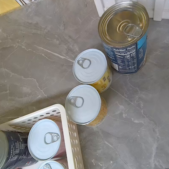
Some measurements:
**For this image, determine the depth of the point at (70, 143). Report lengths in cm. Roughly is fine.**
26 cm

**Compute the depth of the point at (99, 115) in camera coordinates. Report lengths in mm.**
279 mm

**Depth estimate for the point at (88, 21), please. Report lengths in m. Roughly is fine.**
0.43 m

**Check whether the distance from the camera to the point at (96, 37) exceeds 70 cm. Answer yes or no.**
No

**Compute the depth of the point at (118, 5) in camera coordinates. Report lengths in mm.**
268 mm

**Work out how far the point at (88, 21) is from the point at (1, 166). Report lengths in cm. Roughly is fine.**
39 cm

